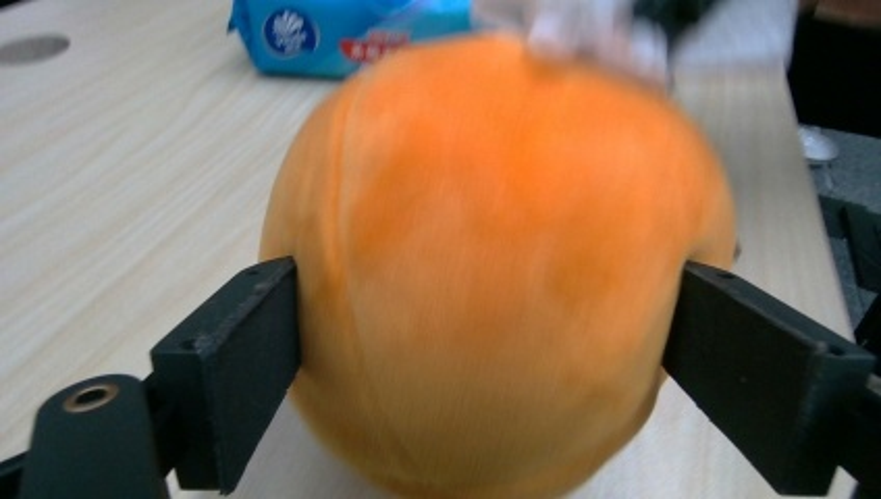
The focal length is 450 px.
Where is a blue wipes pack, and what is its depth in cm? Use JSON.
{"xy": [306, 36], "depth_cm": 27.9}
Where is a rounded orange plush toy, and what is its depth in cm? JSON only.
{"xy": [499, 202], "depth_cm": 8.2}
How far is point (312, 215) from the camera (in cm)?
8.1
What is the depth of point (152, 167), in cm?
24.0
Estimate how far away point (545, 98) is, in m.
0.081
